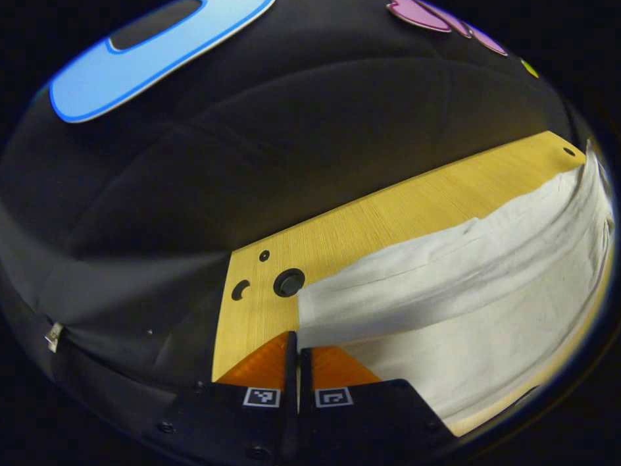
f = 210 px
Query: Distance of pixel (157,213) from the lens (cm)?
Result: Close to 25.8 cm.
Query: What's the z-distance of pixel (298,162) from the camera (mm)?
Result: Close to 264 mm.
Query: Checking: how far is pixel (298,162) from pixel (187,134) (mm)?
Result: 147 mm or so.
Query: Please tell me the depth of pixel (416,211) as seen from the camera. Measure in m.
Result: It's about 0.309 m away.
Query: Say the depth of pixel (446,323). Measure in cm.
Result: Looks like 16.6 cm.
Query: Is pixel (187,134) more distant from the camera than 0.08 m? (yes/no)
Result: yes
